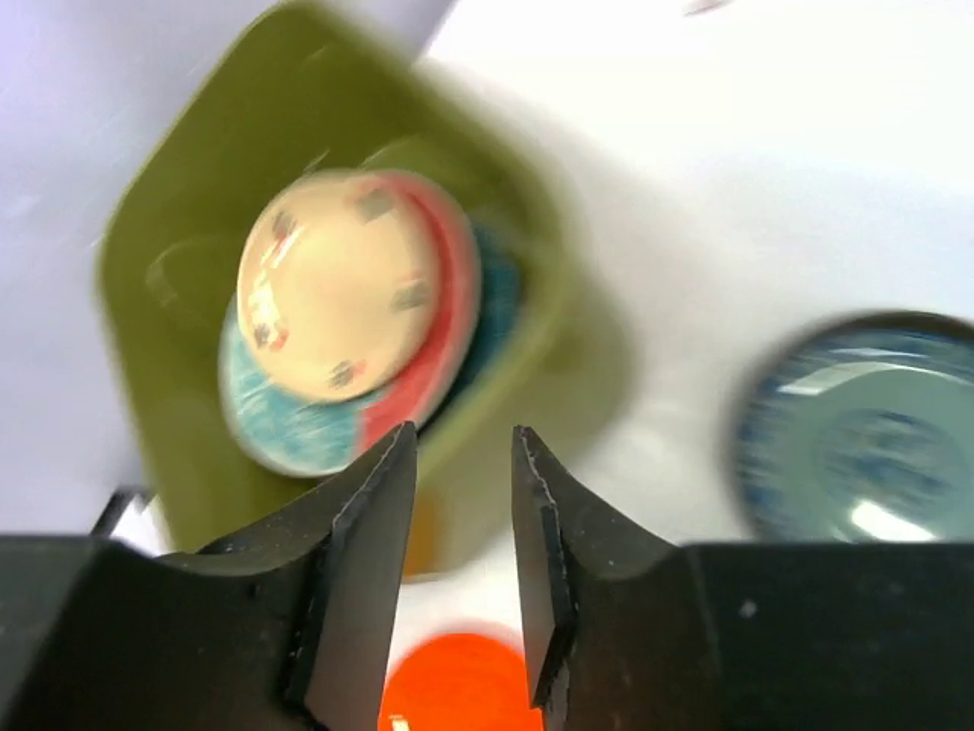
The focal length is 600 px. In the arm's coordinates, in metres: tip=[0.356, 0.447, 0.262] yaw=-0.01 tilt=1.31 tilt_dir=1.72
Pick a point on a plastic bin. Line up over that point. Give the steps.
Plastic bin: at (168, 290)
Where the gripper would land: (692, 536)
Error right in the image ≈ -0.361 m
Error up in the image ≈ 0.200 m
Image right, in the arm's axes = (cos(yaw), sin(yaw)) = (cos(-0.01), sin(-0.01)) = (1.000, -0.010)
Image up, in the arm's axes = (-sin(yaw), cos(yaw)) = (0.010, 1.000)
Move = error right * image right + error up * image up = -0.361 * (1.000, -0.010) + 0.200 * (0.010, 1.000) = (-0.359, 0.204) m
New position = tip + move = (0.356, 0.447) + (-0.359, 0.204) = (-0.003, 0.651) m
Distance to move = sqrt((-0.359)^2 + 0.204^2) = 0.413 m
Lined up to begin with (within 0.02 m)? 0.413 >= 0.02, so no
